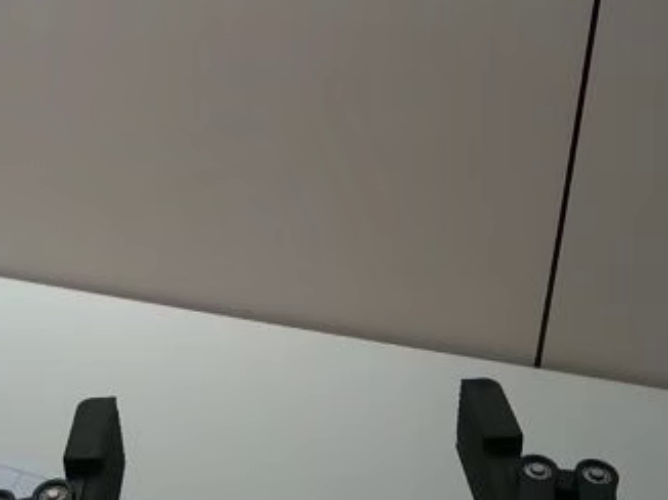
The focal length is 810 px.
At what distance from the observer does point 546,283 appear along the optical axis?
1.980 ft

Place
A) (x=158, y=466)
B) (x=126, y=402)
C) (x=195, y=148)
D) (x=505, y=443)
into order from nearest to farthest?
(x=505, y=443) < (x=158, y=466) < (x=126, y=402) < (x=195, y=148)

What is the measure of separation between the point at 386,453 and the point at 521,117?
242 mm

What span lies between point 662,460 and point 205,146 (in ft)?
1.264

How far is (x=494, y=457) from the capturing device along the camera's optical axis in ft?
0.511

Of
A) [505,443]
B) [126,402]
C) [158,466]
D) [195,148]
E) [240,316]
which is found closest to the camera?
[505,443]

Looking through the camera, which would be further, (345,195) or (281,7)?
(345,195)

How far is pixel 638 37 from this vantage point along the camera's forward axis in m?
0.520

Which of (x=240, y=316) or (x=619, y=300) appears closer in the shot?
(x=619, y=300)

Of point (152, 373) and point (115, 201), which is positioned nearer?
point (152, 373)

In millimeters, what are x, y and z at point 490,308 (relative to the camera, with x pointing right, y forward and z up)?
(117, 622, -43)

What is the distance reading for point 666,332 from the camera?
0.600 meters

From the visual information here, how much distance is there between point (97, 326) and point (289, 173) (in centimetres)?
20.3

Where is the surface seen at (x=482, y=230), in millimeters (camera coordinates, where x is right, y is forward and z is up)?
(107, 597, 15)

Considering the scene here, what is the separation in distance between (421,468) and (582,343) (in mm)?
172

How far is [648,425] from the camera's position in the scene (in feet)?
1.883

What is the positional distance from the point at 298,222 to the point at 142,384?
169 millimetres

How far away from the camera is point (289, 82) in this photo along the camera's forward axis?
58.1cm

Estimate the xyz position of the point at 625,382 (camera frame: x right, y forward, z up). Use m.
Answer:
(0.215, 0.622, -0.097)

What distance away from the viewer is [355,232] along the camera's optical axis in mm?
620

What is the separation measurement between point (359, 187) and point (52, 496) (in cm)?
47.6

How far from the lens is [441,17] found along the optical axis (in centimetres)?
53.9

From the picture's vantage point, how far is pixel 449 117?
0.567 m
